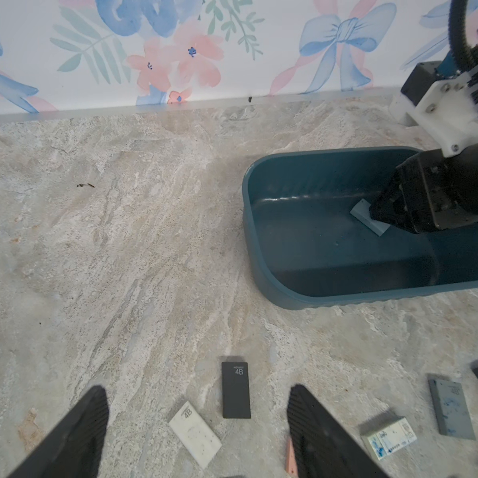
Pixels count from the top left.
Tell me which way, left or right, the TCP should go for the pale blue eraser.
right
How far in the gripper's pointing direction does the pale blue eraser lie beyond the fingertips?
25.5 centimeters
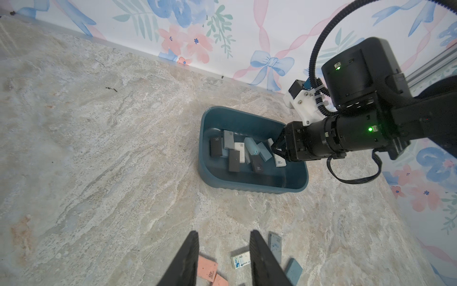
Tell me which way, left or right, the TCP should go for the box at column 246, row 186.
right
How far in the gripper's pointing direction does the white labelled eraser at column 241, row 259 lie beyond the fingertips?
10.1 centimeters
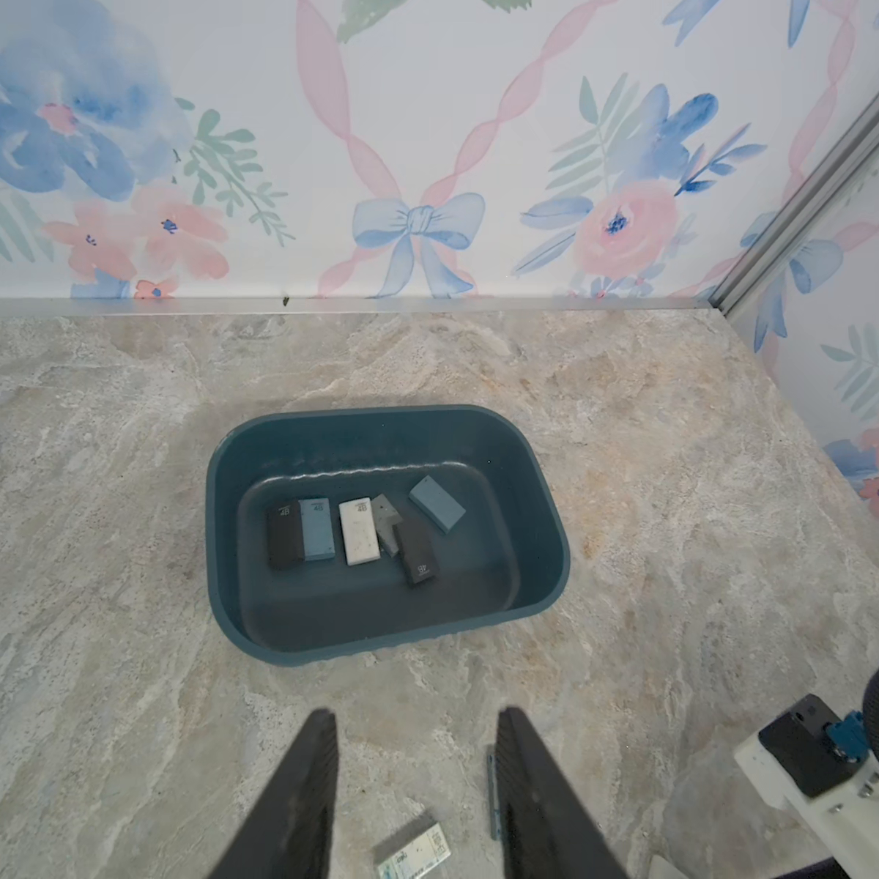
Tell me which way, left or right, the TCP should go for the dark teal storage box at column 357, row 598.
left
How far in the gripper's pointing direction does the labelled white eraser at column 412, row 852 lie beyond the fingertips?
9.4 centimeters
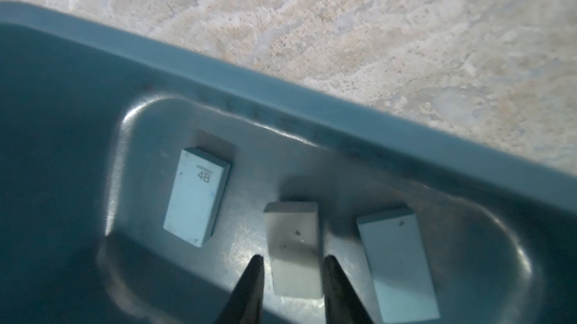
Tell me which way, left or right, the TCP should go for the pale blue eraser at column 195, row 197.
left
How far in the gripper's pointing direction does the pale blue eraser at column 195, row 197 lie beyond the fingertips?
2.5 centimeters
